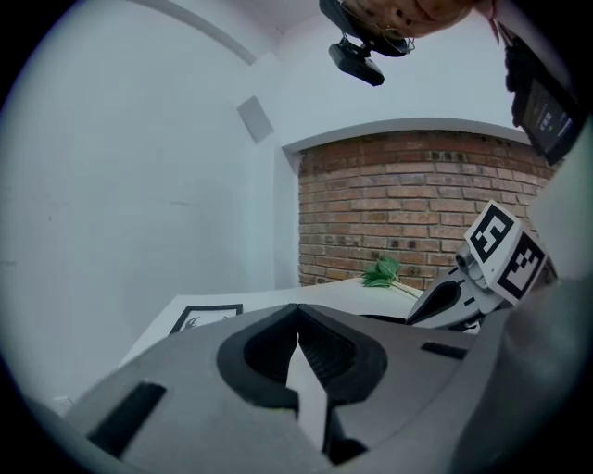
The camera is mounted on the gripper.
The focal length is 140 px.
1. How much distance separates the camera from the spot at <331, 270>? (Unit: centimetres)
72.2 cm
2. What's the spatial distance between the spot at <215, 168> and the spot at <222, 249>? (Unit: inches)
14.4 in
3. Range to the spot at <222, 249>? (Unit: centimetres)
58.4 cm
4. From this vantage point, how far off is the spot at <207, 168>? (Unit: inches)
19.7 in
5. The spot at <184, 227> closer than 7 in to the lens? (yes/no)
no
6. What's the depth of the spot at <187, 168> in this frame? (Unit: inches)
17.0 in
